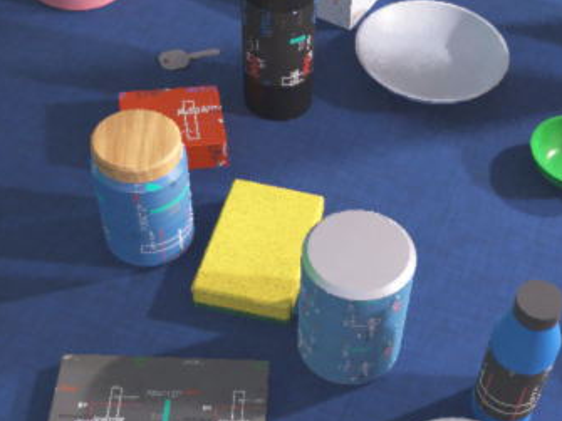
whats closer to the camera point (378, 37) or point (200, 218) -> Point (200, 218).
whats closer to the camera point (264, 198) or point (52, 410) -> Point (52, 410).
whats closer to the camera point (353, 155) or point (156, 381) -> Point (156, 381).
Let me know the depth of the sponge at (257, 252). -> 72.6 cm.
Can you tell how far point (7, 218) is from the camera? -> 77.6 cm.
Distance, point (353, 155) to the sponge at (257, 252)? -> 15.0 cm.
